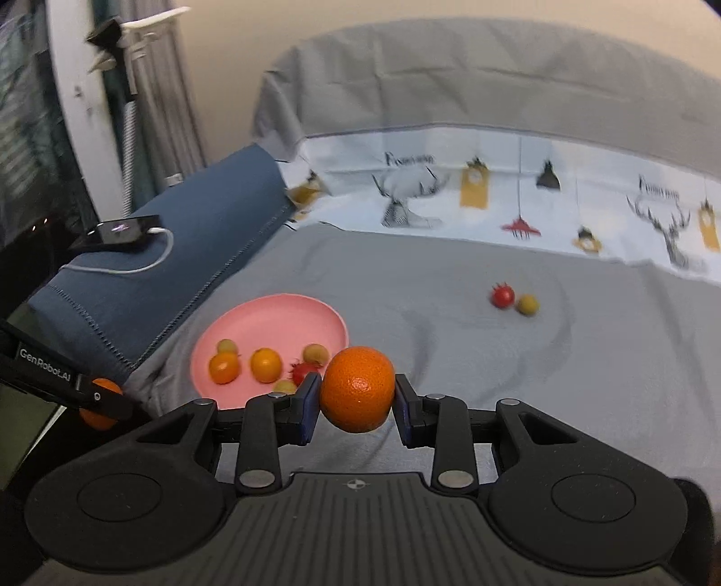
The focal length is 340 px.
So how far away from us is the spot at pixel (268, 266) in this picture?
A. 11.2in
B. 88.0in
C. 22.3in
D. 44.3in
C
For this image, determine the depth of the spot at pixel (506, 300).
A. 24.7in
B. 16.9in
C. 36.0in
B
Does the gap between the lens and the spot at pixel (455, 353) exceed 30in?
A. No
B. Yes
A
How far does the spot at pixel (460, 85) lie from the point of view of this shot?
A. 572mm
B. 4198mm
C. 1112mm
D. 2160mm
A
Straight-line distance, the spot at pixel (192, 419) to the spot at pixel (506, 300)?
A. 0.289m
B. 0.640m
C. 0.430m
C
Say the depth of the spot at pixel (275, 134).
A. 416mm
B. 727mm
B
